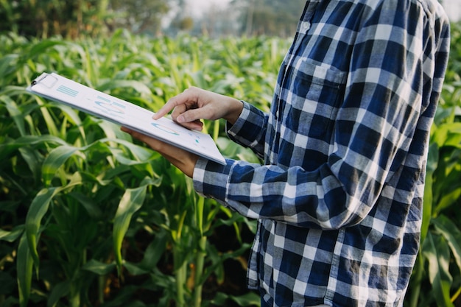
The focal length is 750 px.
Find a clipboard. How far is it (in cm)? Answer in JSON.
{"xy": [124, 114], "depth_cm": 116.1}
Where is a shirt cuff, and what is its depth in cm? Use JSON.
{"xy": [212, 179], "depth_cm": 118.6}
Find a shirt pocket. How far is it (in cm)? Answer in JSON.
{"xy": [315, 99], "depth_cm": 116.6}
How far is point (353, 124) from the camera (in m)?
1.09
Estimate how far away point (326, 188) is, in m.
1.10
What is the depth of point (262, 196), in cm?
114.8
